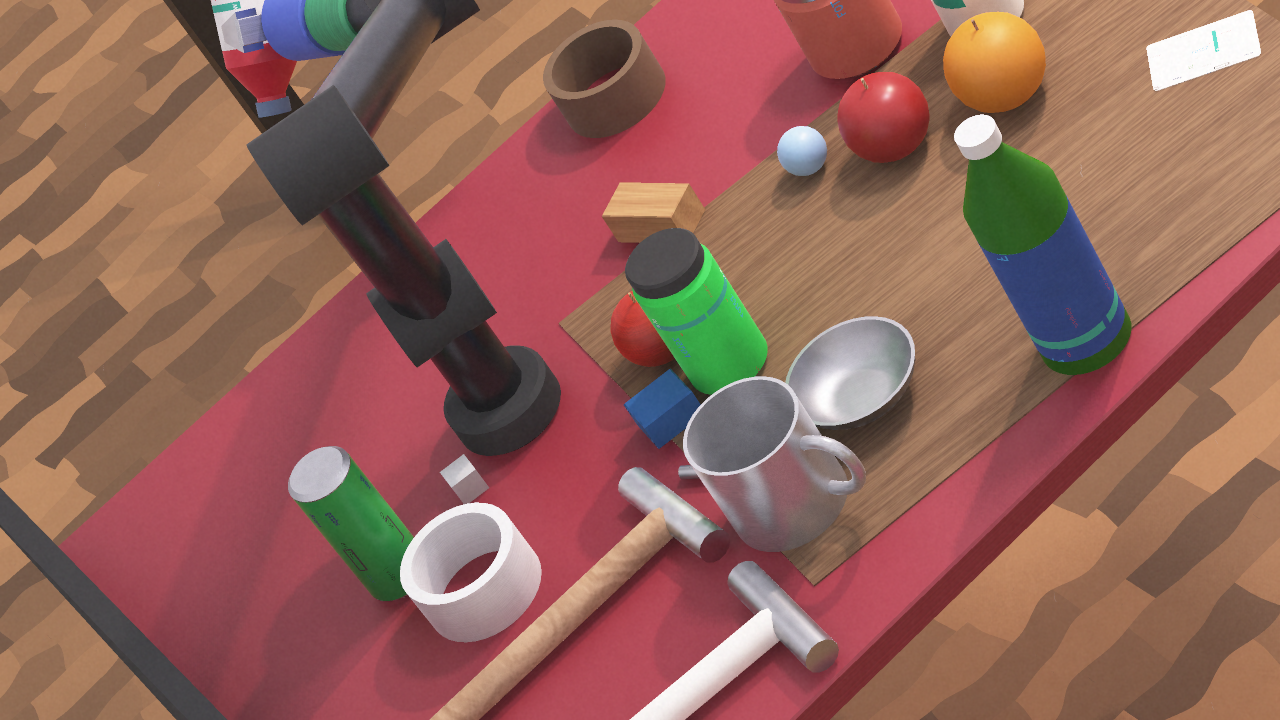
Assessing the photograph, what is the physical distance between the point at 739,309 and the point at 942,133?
9.72 inches

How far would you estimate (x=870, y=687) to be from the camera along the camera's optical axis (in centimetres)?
316.0

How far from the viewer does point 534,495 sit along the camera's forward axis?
8.491 ft

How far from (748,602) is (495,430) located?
0.317 m

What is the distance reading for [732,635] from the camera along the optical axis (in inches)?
93.12

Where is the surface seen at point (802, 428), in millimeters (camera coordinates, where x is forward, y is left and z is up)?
(2384, -115, -49)

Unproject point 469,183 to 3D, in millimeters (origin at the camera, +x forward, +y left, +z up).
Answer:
(2883, 146, 151)

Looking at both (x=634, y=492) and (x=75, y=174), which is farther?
(x=75, y=174)

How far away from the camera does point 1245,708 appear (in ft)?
9.686

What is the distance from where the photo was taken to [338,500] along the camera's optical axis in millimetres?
2497

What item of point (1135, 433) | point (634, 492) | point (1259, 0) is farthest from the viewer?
point (1259, 0)

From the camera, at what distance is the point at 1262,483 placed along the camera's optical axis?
311.1 centimetres

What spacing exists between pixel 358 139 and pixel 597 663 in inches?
16.66

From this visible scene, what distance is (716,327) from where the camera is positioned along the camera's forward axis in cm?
251.4

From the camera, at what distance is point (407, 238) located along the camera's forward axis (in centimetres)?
245.4

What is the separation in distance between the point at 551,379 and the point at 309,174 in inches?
14.84

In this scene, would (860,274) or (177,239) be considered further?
(177,239)
